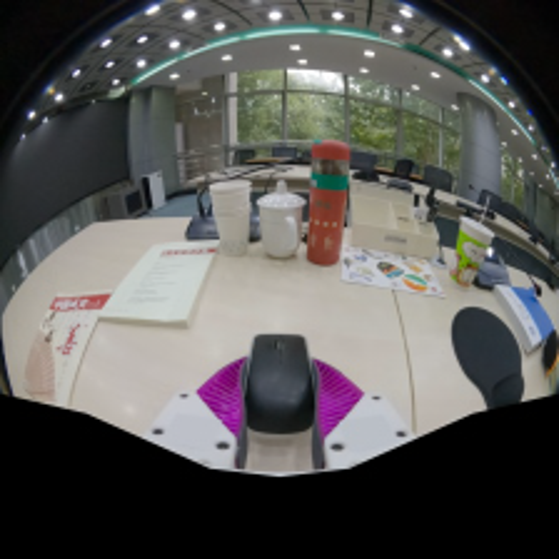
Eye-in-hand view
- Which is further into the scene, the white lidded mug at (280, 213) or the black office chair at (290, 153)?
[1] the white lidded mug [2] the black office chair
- 2
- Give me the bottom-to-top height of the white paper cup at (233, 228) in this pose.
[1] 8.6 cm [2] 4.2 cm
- 1
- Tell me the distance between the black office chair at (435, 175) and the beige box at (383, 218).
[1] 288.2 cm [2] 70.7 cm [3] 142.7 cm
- 1
